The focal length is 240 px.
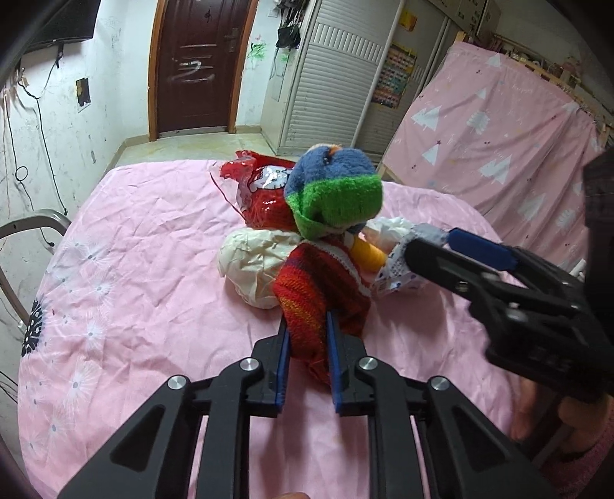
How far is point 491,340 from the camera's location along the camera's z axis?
65 mm

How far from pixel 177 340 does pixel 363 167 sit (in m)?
0.138

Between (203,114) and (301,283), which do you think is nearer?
(301,283)

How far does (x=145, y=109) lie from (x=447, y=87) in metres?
2.543

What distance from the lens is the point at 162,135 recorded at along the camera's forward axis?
1.787 m

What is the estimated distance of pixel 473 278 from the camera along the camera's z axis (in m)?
0.084

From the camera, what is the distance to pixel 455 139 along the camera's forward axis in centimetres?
114.0

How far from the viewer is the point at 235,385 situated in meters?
0.066

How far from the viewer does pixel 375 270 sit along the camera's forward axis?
16.1cm

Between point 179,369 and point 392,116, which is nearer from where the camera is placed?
point 179,369

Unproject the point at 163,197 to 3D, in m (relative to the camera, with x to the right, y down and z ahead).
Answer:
(-0.134, -0.059, 0.183)

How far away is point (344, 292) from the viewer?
12.4 cm

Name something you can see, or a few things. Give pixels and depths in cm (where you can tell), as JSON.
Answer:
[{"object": "pink tree-print cloth", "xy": [499, 138]}, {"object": "crumpled cream paper ball", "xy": [253, 265], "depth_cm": 12.9}, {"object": "red knitted sock", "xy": [319, 303], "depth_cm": 11.3}, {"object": "red foil wrapper", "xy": [261, 192], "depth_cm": 14.4}, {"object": "pink bedsheet", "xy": [127, 246], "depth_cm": 14.0}]

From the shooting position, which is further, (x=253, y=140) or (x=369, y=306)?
(x=253, y=140)

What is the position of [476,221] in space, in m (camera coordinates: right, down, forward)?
(0.267, -0.064, 0.302)

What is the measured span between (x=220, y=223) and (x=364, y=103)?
2167 millimetres

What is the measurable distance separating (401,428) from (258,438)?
0.078m

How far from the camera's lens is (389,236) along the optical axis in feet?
0.584
